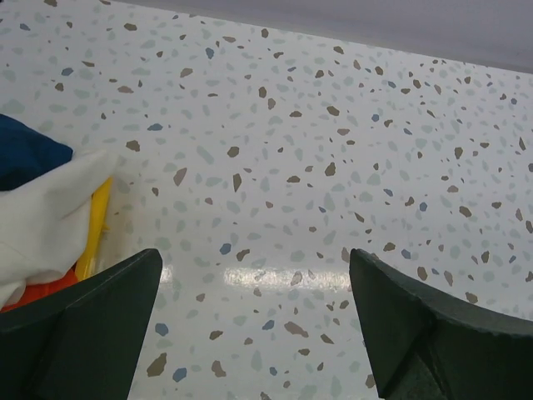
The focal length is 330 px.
Prompt: How far left or right should I steer the arm to line up with the navy cloth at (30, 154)? Answer in a sentence.
Response: I need to move sideways to line up with the navy cloth, and the move is 212 millimeters left.

Prompt: remaining gripper advance to the navy cloth? Answer in a sentence.
Response: For the fingertips to be even with the navy cloth, the arm must advance 150 millimeters.

